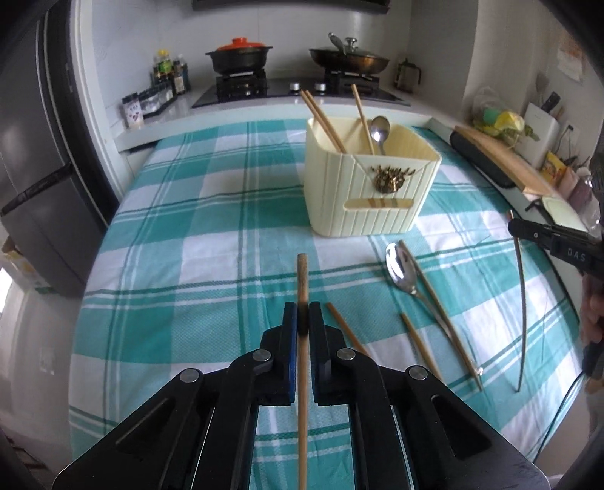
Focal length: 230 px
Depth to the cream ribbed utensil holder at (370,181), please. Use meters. 0.246
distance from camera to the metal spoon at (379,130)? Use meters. 0.306
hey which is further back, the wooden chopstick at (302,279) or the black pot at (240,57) black pot
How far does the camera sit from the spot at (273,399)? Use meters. 0.061
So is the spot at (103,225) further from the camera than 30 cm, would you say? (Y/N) Y.
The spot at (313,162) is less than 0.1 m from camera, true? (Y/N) N.
